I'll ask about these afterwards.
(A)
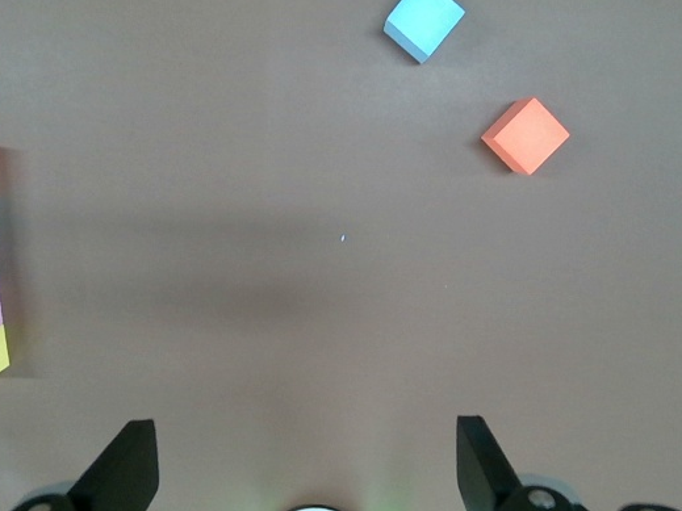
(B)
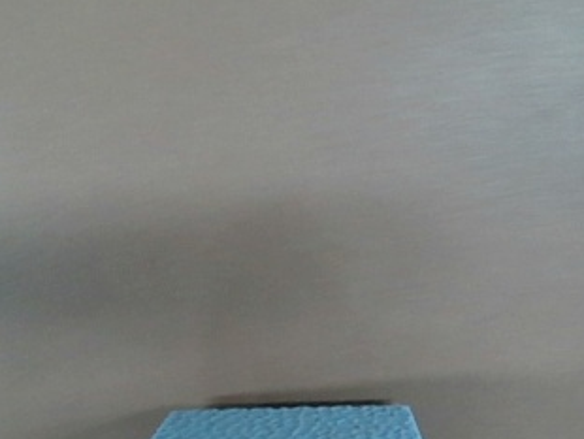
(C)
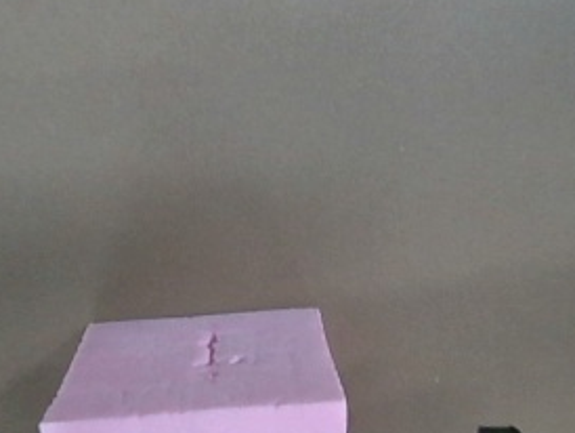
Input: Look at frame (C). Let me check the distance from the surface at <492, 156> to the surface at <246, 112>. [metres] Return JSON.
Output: {"answer_m": 0.068}
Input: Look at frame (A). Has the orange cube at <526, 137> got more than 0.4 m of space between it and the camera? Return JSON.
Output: {"answer": true}
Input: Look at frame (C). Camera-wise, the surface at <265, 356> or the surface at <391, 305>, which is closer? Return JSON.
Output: {"answer": "surface at <265, 356>"}
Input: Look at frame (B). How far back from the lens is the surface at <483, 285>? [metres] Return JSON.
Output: {"answer_m": 0.186}
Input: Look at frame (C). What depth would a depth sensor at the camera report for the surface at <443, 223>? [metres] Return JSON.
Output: {"answer_m": 0.224}
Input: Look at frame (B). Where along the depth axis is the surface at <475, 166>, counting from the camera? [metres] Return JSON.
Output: {"answer_m": 0.184}
